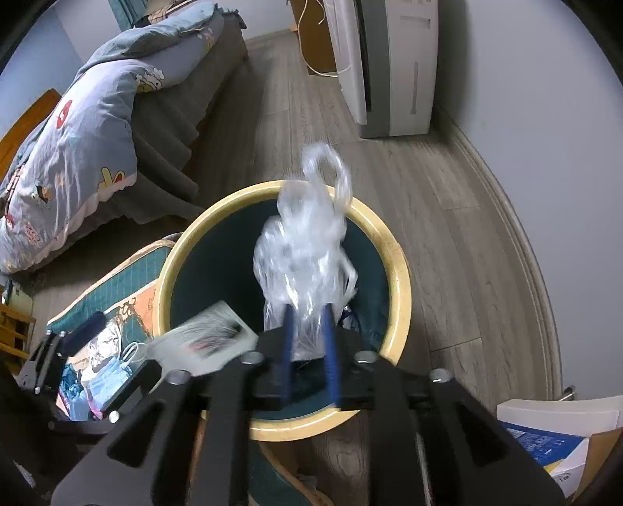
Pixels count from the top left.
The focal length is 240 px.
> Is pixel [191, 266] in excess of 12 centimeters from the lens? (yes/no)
Yes.
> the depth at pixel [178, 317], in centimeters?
~23.4 centimeters.
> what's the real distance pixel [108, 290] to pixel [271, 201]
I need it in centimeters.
~30.9 centimeters.
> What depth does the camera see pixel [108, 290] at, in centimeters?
~28.7 centimeters.
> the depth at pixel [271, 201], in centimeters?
~26.9 centimeters.
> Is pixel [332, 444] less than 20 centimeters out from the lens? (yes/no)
No.
